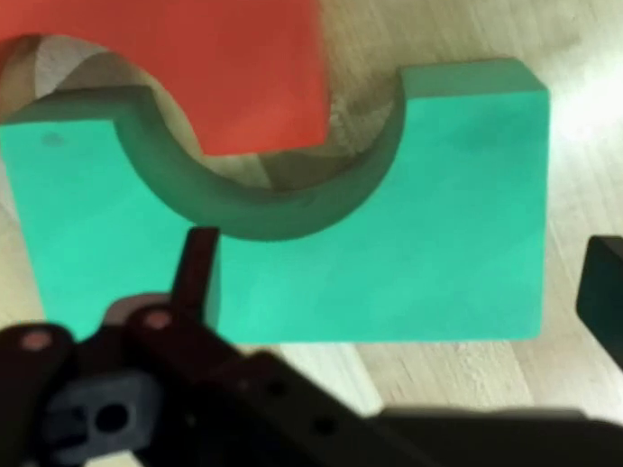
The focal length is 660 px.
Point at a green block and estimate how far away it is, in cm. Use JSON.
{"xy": [390, 253], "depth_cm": 18.7}
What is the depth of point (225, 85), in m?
0.175
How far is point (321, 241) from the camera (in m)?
0.188
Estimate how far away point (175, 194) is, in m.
0.198
